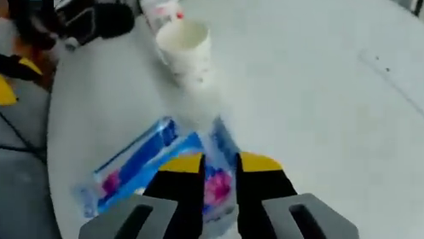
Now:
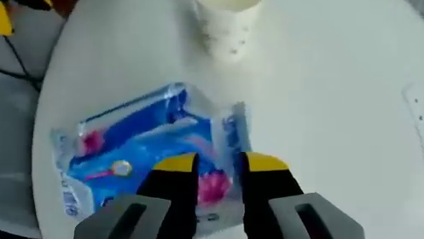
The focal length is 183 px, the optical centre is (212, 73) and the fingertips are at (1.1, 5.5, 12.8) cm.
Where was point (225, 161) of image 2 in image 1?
[221, 164]
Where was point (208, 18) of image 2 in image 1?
[173, 60]
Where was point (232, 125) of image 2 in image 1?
[217, 135]
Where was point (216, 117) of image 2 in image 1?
[202, 132]
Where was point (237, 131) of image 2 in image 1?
[223, 138]
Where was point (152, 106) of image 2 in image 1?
[150, 140]
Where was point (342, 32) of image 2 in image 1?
[291, 33]
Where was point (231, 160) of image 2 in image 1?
[226, 162]
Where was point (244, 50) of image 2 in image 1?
[209, 77]
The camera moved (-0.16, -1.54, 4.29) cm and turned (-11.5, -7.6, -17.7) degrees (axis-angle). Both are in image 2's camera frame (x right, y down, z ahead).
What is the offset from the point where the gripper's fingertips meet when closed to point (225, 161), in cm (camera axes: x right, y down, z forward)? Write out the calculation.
Match in image 1: (221, 164)
Lens distortion: small
With the camera's turn undone = (221, 164) rotated by (11.5, 7.6, 17.7) degrees = (223, 125)
Disparity in y = 125 - 161 = -36 px
Pixels from centre = 125 - 73 = 52 px
Depth = (focal length * move down - pixels from centre * move ahead) / disparity = (183 * (-1.54) - 52 * 4.29) / (-36) = (-281.82 - 223.08) / (-36) = -504.9 / (-36) = 14.0 cm
Right of the camera ≈ 1.1 cm
Down from the camera ≈ 7.3 cm
Offset = (right, down, depth) - fingertips = (1.1, 7.3, 14.0) - (1.1, 5.5, 12.8) = (0.0, 1.8, 1.2) cm
Would closing now pinch that exact spot? no
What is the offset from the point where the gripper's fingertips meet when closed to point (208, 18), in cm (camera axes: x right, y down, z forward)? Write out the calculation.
Match in image 1: (173, 60)
Lens distortion: small
With the camera's turn undone = (173, 60) rotated by (11.5, 7.6, 17.7) degrees = (208, 15)
Disparity in y = 15 - 18 = -3 px, too small to triangulate
Estimated depth ≈ 15.6 cm
Right of the camera ≈ -0.3 cm
Down from the camera ≈ -4.9 cm
Offset = (right, down, depth) - fingertips = (-0.3, -4.9, 15.6) - (1.1, 5.5, 12.8) = (-1.4, -10.4, 2.8) cm
Would closing now pinch that exact spot? no
